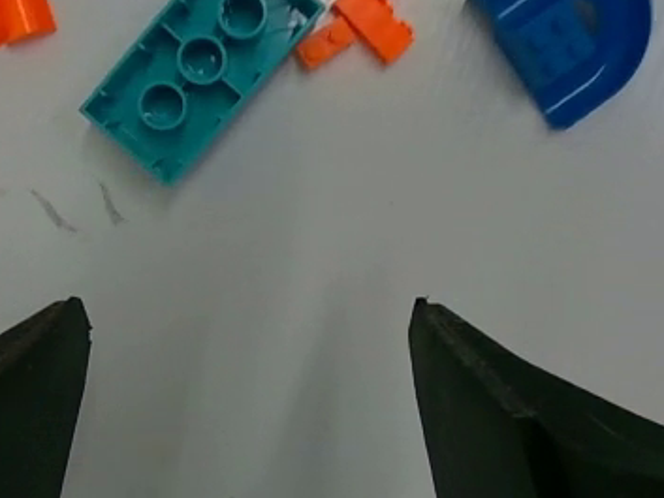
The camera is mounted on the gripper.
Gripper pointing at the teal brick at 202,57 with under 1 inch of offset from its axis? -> Yes
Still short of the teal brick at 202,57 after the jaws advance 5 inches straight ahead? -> No
